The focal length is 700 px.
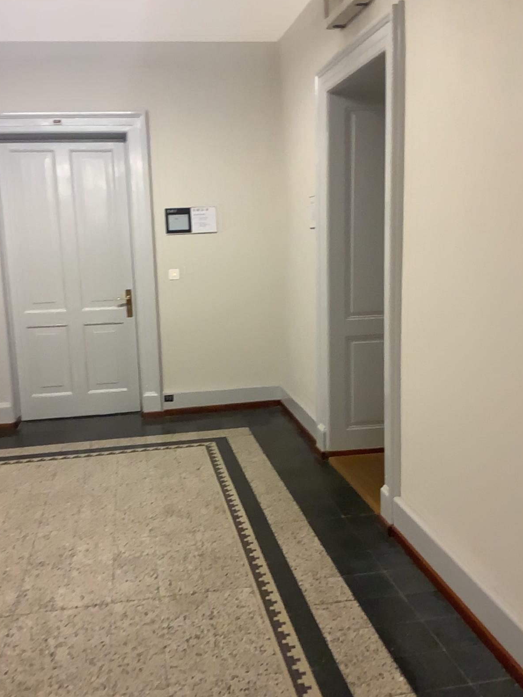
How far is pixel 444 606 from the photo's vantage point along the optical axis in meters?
2.81

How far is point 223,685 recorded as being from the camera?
237 cm

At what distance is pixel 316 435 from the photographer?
15.6 feet

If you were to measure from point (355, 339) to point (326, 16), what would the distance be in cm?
202

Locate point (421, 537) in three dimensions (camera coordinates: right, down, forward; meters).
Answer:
(0.74, 0.87, 3.26)

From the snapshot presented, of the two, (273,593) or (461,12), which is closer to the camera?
(461,12)

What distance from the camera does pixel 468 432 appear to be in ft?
9.07

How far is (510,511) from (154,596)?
1477mm

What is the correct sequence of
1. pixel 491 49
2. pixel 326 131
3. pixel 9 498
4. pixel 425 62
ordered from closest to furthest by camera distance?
1. pixel 491 49
2. pixel 425 62
3. pixel 9 498
4. pixel 326 131

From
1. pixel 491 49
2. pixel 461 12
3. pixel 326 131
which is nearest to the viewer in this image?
pixel 491 49

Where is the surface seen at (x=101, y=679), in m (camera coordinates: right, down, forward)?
(-0.55, 1.14, 2.41)

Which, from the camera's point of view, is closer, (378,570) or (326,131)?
(378,570)

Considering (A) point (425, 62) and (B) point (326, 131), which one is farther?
(B) point (326, 131)

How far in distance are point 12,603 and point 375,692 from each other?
1525 mm

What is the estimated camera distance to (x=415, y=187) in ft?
10.1

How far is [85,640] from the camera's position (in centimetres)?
264

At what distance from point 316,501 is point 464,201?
1919 millimetres

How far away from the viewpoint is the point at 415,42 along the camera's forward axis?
304 cm

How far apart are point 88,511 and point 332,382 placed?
1.75 metres

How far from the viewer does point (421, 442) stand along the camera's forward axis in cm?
324

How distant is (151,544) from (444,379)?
5.30 ft

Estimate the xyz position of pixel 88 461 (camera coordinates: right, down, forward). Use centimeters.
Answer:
(-116, 76, 467)

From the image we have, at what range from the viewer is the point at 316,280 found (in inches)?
182
